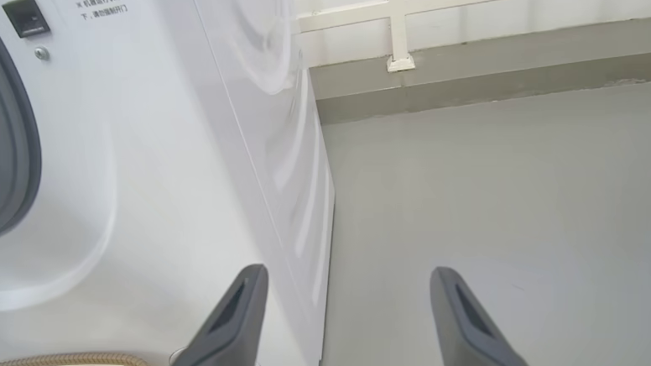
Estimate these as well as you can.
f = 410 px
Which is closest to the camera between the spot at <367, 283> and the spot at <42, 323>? The spot at <42, 323>.
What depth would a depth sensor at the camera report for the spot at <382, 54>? 44.8 inches.
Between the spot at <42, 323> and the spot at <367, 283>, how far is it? 16.1 inches.
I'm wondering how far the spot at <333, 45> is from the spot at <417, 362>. 34.2 inches.
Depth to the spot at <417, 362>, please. 19.6 inches.
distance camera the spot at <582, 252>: 23.0 inches.
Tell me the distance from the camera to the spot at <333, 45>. 44.7 inches.
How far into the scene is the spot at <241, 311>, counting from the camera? 3.4 inches.
